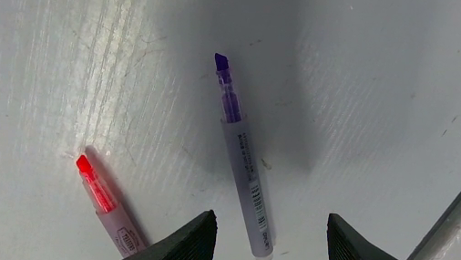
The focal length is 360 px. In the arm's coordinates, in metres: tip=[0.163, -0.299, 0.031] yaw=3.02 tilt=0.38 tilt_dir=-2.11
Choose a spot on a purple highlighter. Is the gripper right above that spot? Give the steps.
Purple highlighter: pixel (235, 127)
Spot straight below the gripper: (264, 191)
Gap right in the picture: about -0.011 m
Gap up in the picture: about 0.035 m
Picture right, in the arm's axes = (cos(yaw), sin(yaw)) = (cos(3.02), sin(3.02)) = (-0.993, 0.121)
Picture up, in the arm's axes = (-sin(yaw), cos(yaw)) = (-0.121, -0.993)
Move = gap right * picture right + gap up * picture up = -0.011 * (-0.993, 0.121) + 0.035 * (-0.121, -0.993) = (0.007, -0.036) m
New position = tip + move = (0.163, -0.299) + (0.007, -0.036) = (0.170, -0.335) m
Length of the move = sqrt(0.007^2 + (-0.036)^2) = 0.037 m
Lined up (within 0.02 m)? 0.037 >= 0.02, so no
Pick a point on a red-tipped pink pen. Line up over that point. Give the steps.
Red-tipped pink pen: pixel (112, 214)
Spot straight below the gripper: (264, 191)
Gap right in the picture: about -0.069 m
Gap up in the picture: about -0.004 m
Picture right, in the arm's axes = (cos(yaw), sin(yaw)) = (cos(3.02), sin(3.02)) = (-0.993, 0.121)
Picture up, in the arm's axes = (-sin(yaw), cos(yaw)) = (-0.121, -0.993)
Move = gap right * picture right + gap up * picture up = -0.069 * (-0.993, 0.121) + (-0.004) * (-0.121, -0.993) = (0.069, -0.004) m
New position = tip + move = (0.163, -0.299) + (0.069, -0.004) = (0.232, -0.303) m
Length of the move = sqrt(0.069^2 + (-0.004)^2) = 0.069 m
Lined up to begin with (within 0.02 m)? 0.069 >= 0.02, so no
